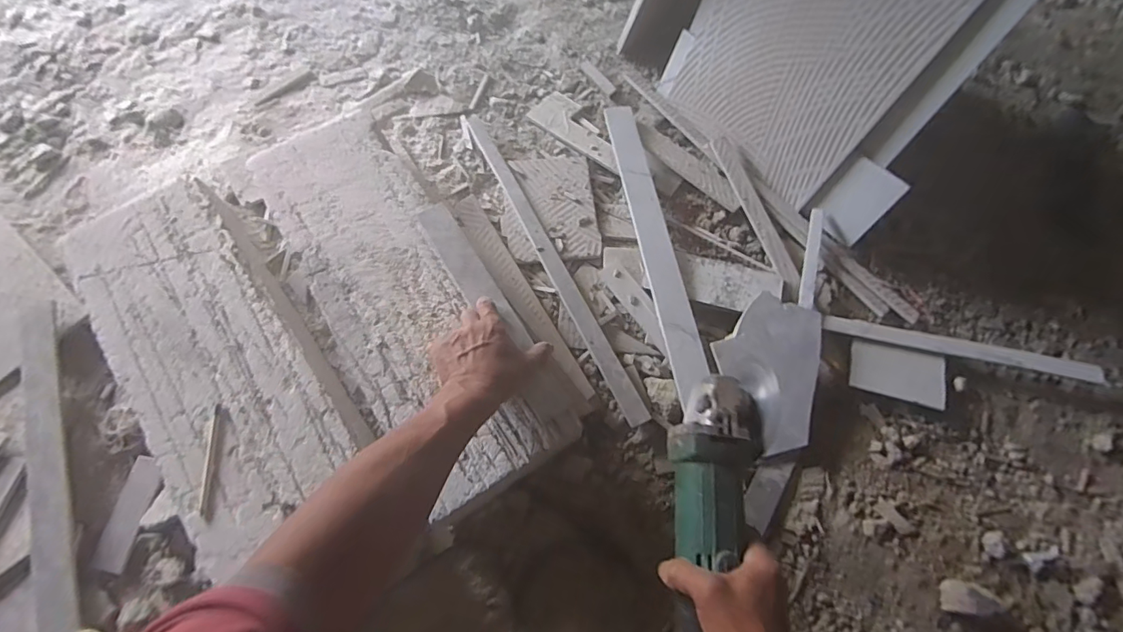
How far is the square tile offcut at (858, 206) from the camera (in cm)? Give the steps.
Edges: (887, 170), (829, 233)
Actual span ≈ 13.0 cm
Span in pixels = sqrt((887 - 829)^2 + (233 - 170)^2) = 86 px
Focal length ≈ 500 px
Distance from the camera = focal length * actual span / span in pixels = 500 * 13.0 / 86 = 75.6 cm
